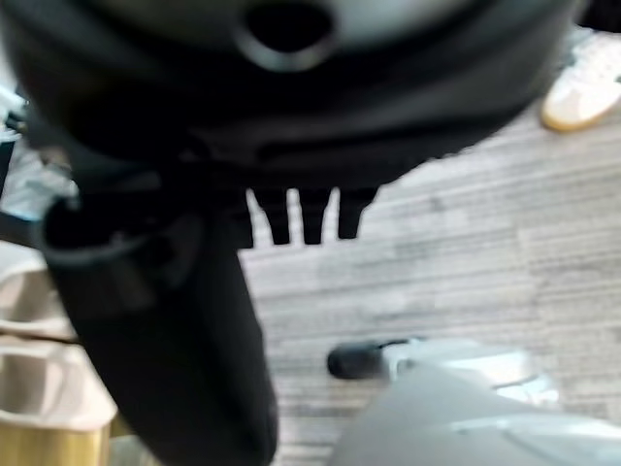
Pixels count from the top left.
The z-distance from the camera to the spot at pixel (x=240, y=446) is 0.083m.
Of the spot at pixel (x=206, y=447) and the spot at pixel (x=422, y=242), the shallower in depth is the spot at pixel (x=206, y=447).
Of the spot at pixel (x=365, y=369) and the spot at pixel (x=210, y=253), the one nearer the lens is the spot at pixel (x=210, y=253).
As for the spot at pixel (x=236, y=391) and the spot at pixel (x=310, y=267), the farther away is the spot at pixel (x=310, y=267).
